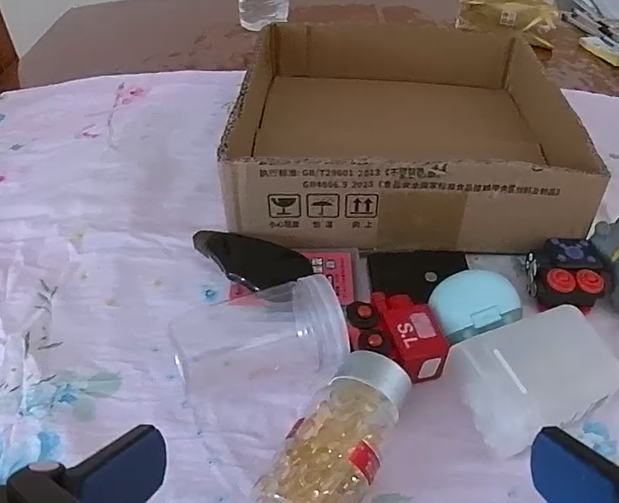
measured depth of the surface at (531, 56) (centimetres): 46.9
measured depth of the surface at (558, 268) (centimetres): 34.0
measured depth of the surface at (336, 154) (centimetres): 44.3
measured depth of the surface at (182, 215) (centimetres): 40.9
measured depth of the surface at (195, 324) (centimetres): 33.9
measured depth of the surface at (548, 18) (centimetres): 63.4
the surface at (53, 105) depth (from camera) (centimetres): 53.5
